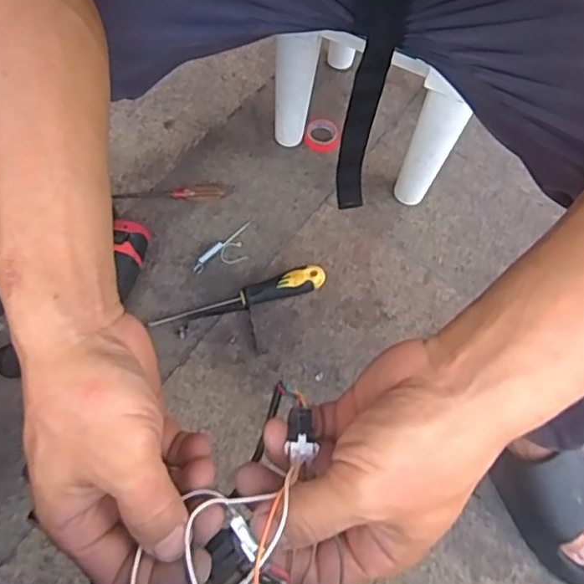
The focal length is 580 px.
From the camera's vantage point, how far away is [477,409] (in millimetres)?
255

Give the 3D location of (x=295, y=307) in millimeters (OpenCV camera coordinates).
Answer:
(3, 13, 751)

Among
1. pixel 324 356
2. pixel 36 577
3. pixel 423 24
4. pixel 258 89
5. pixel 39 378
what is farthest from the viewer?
pixel 258 89

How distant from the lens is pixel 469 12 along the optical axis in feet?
1.40

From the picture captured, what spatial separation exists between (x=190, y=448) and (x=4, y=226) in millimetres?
143

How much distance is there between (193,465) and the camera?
30.2 centimetres

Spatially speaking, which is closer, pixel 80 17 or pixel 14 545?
pixel 80 17

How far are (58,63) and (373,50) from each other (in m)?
0.30

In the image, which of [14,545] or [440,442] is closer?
[440,442]

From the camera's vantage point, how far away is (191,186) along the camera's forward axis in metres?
0.79

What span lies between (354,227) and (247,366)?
237 mm

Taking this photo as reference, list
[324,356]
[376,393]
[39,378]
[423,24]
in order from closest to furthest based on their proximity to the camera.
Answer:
[39,378]
[376,393]
[423,24]
[324,356]

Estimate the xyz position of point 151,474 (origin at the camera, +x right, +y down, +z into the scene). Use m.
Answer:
(-0.059, 0.072, 0.256)

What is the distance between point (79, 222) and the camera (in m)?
0.27

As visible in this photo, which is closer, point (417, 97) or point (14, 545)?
point (14, 545)

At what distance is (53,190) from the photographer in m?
0.27

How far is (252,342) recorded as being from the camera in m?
0.73

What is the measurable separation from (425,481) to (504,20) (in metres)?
0.34

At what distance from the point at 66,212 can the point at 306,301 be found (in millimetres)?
506

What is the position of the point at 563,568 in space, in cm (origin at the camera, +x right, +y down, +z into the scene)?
(26.6, 26.1, 65.5)

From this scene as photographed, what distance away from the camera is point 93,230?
0.28m

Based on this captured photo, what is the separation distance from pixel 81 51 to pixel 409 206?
2.003ft

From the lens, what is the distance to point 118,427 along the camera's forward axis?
0.25 metres
